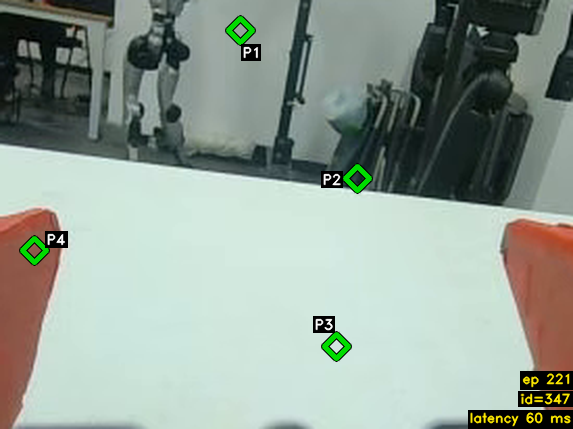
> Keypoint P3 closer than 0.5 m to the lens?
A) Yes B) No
A
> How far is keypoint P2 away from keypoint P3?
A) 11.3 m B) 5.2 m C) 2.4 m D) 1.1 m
C
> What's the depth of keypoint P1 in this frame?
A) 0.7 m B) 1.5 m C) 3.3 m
C
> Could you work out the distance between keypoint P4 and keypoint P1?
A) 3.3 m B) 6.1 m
A
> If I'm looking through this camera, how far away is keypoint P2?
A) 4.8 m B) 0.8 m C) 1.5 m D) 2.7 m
D
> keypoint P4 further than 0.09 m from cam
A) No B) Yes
B
